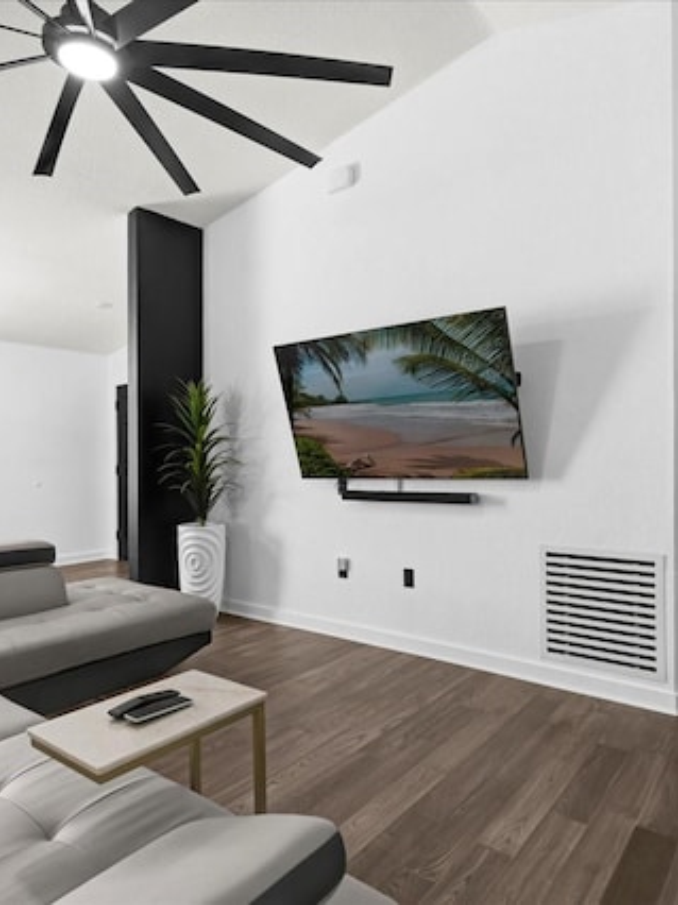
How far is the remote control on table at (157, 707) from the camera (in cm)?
166.0
